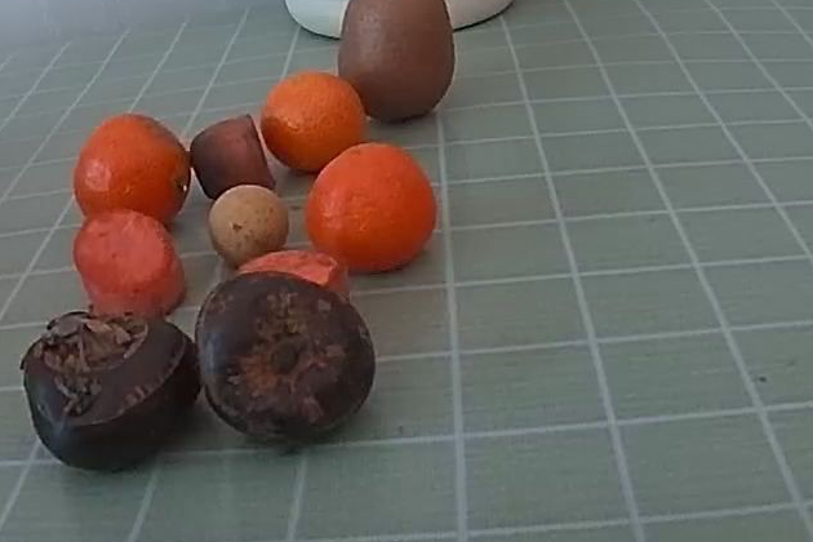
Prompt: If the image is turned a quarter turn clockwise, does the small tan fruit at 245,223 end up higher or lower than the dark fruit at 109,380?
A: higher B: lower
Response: B

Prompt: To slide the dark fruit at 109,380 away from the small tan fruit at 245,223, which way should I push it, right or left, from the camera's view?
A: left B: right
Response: A

